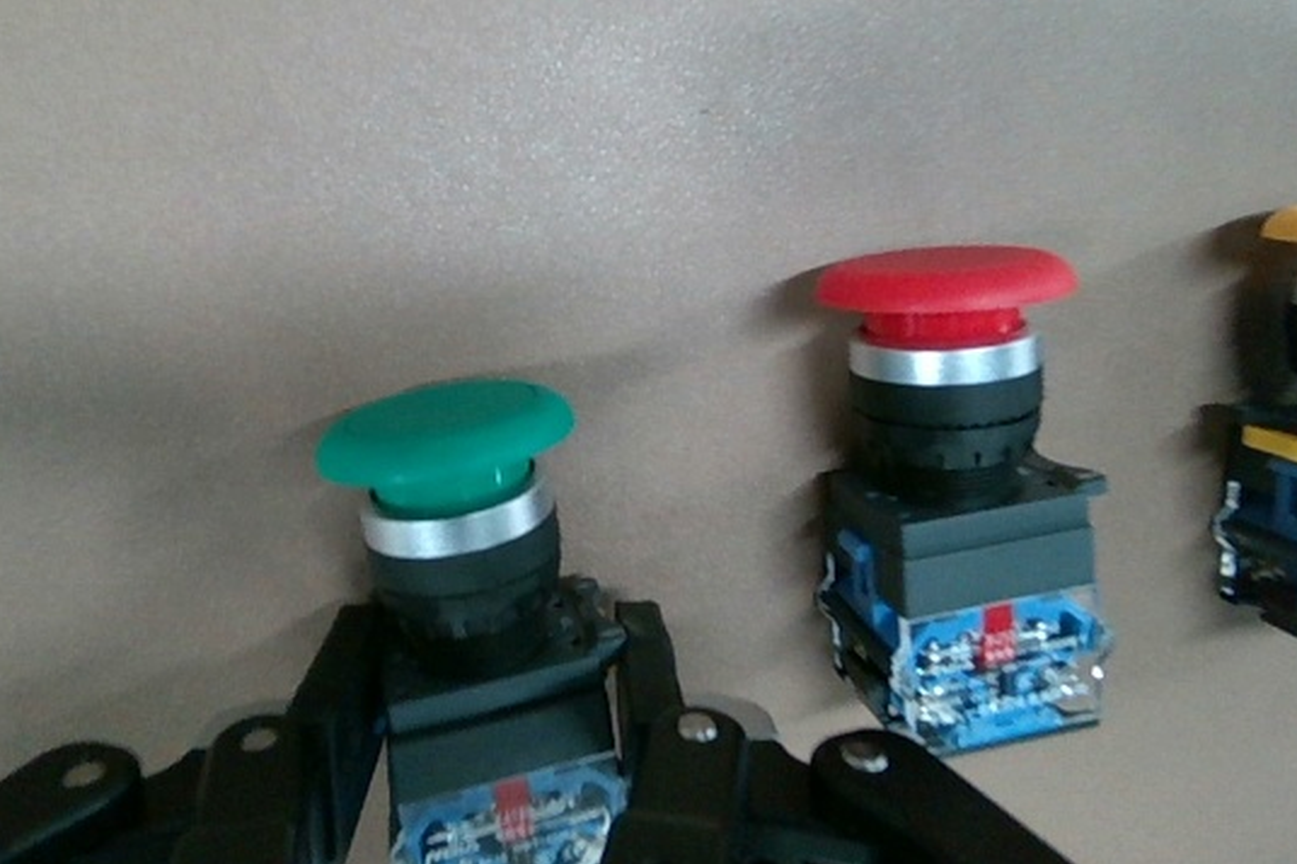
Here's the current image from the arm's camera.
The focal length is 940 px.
The orange-capped button seen at x=1295, y=233 lies at roughly 0.160 m from the camera.
The camera depth at the green-capped button seen at x=444, y=441 is 0.128 m.
A ruler laid along the green-capped button seen at x=444, y=441 would read about 0.036 m.
